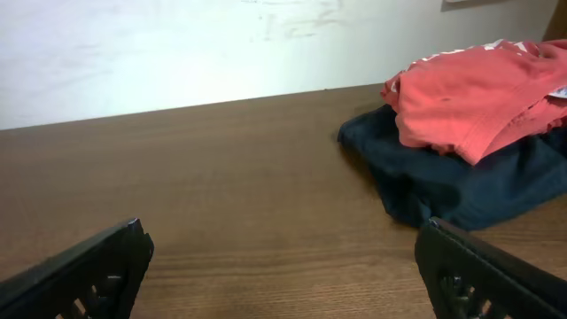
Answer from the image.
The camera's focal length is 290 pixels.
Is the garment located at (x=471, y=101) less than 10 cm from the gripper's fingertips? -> nope
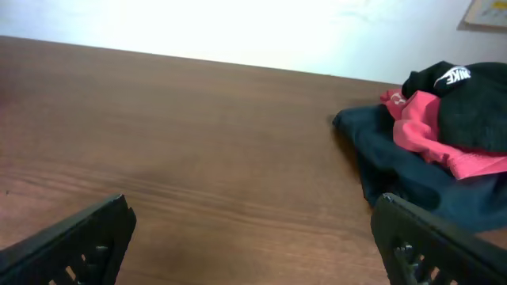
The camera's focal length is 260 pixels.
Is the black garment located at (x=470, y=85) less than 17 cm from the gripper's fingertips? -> nope
